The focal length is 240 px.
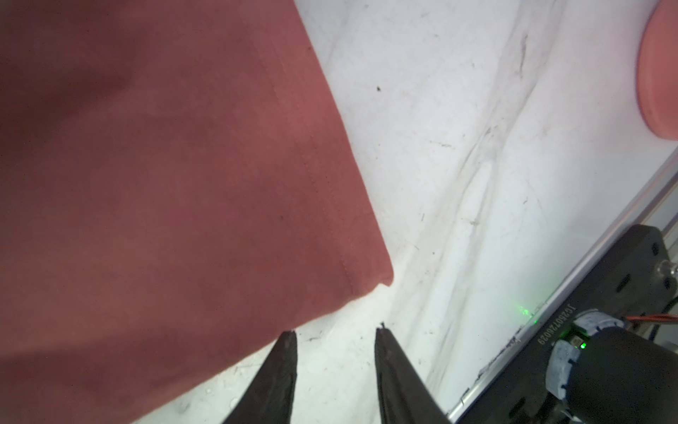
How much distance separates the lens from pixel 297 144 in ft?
0.347

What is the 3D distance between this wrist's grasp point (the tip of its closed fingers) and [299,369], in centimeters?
4.2

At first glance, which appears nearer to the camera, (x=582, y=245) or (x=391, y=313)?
(x=391, y=313)

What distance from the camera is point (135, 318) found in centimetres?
9.7

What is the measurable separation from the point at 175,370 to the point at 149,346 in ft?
0.050

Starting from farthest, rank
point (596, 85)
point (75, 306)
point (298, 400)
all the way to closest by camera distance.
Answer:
point (596, 85), point (298, 400), point (75, 306)

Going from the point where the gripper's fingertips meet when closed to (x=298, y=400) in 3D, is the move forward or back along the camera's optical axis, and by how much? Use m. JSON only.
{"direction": "forward", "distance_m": 0.029}

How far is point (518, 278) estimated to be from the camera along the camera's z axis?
15.3 centimetres

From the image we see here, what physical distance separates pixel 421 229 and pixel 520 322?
3.98 inches

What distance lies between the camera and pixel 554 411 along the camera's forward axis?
146mm

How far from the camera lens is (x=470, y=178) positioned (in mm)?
133

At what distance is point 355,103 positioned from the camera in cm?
11.0

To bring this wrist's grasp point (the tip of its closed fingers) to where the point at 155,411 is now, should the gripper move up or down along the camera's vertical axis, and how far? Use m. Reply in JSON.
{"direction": "down", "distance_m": 0.034}

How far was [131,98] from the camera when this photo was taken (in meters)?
0.087

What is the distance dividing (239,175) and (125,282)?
6.0cm

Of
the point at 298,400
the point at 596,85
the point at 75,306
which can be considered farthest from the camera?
the point at 596,85

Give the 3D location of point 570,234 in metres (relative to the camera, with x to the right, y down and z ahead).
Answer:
(0.159, 0.016, 0.160)

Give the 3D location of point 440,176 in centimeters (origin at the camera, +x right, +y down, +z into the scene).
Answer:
(5.7, -1.6, 12.8)

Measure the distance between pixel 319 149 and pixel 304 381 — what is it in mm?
111

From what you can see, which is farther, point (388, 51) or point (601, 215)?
point (601, 215)

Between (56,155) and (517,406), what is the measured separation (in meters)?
0.269

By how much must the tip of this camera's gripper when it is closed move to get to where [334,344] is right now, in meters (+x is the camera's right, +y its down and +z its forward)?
(-0.001, 0.016, 0.031)

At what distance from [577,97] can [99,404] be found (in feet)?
0.946

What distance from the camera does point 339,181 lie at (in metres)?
0.112

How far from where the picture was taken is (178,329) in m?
0.102

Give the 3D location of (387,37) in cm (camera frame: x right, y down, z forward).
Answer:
(2.4, -7.4, 11.0)
